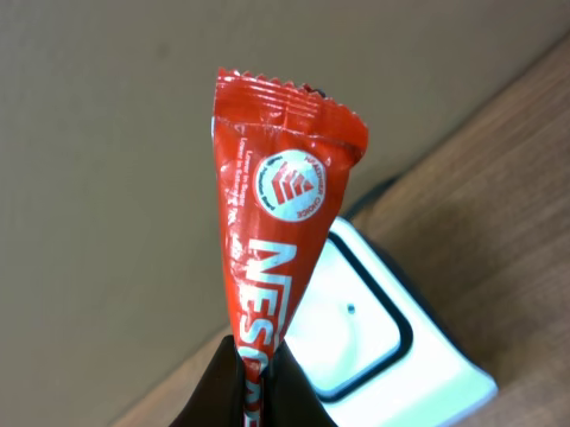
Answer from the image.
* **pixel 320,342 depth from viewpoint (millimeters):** 221
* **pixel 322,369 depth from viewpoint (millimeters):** 218
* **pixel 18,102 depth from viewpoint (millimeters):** 178
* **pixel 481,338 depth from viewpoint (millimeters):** 238
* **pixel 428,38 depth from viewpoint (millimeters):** 239
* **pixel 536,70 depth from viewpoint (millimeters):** 278
